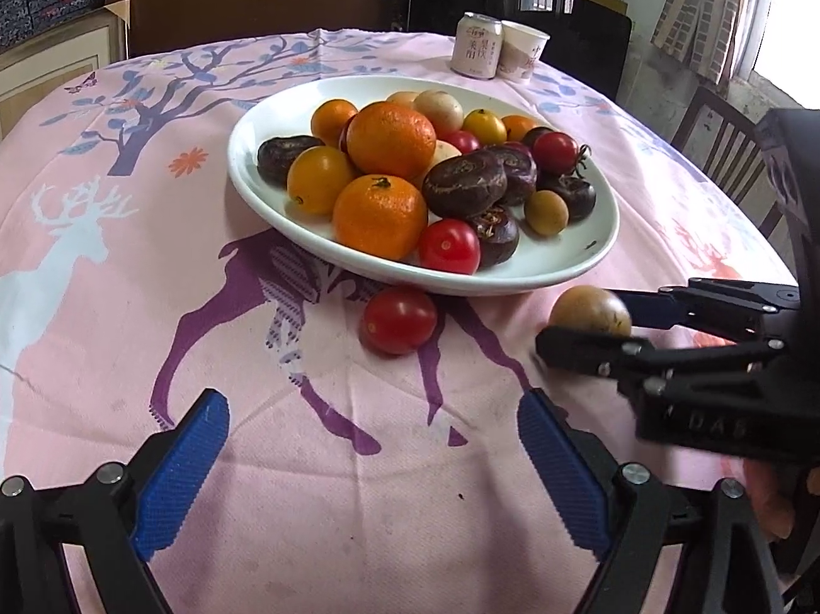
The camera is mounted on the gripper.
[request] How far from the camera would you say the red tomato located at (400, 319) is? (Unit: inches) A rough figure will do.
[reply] ~6 inches
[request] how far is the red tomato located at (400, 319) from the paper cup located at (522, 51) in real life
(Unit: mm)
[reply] ~482 millimetres
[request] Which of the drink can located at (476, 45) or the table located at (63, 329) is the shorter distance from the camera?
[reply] The table
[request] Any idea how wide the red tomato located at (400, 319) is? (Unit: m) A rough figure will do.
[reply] ~0.03 metres
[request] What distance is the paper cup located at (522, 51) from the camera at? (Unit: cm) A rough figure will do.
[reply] ~43 centimetres
